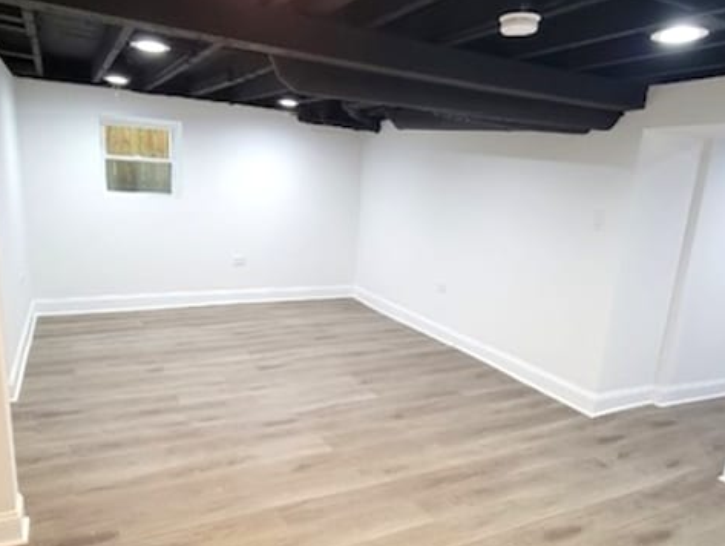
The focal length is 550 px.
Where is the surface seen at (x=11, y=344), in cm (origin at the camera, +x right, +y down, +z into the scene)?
(-245, 50, 380)

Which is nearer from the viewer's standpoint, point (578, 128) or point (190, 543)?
point (190, 543)

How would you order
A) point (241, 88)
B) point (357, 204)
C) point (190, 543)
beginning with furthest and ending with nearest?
point (357, 204)
point (241, 88)
point (190, 543)

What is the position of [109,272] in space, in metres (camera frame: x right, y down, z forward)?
(-2.66, 0.00, 5.78)

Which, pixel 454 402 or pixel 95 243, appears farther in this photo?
pixel 95 243

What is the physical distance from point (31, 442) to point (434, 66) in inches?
118

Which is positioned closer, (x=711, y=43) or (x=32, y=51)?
(x=711, y=43)

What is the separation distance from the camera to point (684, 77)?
332 centimetres

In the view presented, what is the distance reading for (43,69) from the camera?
482 cm

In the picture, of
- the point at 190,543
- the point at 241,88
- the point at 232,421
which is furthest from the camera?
the point at 241,88

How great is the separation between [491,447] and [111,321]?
3986 millimetres

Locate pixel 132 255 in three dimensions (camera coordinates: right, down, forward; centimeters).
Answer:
(-244, -18, 586)

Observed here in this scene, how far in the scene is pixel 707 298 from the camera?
422 centimetres

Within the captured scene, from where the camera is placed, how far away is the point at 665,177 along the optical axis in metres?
3.83

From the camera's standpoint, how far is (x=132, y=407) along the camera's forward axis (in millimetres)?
3611

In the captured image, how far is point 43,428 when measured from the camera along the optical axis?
3.25 m

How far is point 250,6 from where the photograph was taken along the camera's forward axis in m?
2.21

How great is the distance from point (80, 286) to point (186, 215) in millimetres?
1306

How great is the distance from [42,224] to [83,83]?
1.41 meters

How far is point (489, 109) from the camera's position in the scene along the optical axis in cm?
333

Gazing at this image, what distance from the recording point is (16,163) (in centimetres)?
480

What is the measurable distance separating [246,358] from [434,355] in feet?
5.66

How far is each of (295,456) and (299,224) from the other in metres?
3.93
